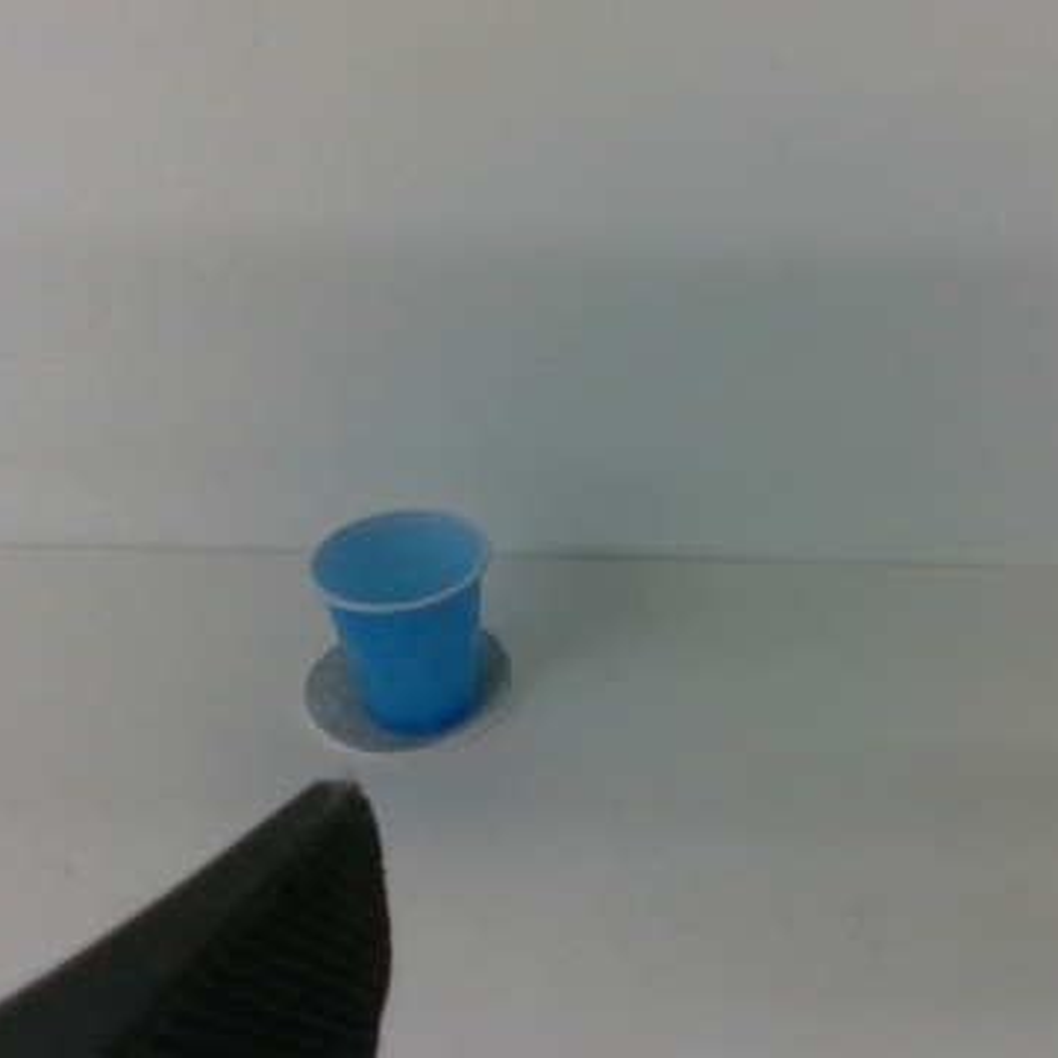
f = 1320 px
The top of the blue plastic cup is 8.5 centimeters above the table.
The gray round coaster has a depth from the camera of 59.7 centimeters.
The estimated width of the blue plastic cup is 5.8 centimeters.
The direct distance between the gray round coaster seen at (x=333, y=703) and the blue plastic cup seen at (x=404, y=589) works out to 7.2 centimeters.
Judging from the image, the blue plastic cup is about 9.4 centimeters long.
